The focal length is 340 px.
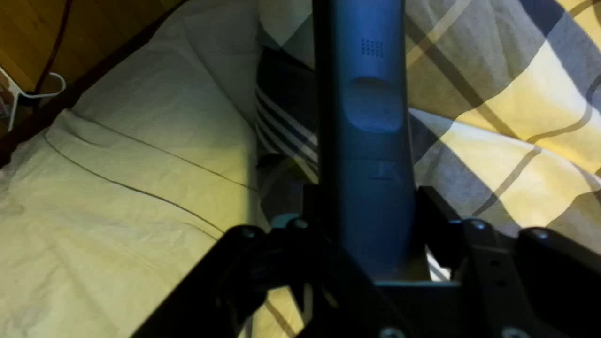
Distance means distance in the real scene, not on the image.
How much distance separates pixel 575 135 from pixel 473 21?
0.501ft

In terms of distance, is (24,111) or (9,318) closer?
(9,318)

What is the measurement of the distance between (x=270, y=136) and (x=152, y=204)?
15.2 centimetres

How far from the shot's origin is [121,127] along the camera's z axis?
33.9 cm

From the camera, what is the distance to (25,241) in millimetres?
348

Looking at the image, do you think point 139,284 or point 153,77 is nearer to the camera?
point 153,77

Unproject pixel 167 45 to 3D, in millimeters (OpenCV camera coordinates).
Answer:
(-133, -123, 338)

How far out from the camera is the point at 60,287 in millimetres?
360

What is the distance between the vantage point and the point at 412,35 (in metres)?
0.262

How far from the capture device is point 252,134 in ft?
1.138

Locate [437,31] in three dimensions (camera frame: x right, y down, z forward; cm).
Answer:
(10.3, -10.6, 26.3)

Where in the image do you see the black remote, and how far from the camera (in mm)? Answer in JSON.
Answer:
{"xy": [375, 122], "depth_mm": 156}

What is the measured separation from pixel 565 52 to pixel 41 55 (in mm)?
1103

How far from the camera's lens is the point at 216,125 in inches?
13.50

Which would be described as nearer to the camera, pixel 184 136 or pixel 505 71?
pixel 505 71

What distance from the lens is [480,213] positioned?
0.308 metres

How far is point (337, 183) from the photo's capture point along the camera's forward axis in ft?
0.498

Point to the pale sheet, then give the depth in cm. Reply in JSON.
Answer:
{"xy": [93, 244], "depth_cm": 35.4}

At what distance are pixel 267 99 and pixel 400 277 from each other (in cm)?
18.6
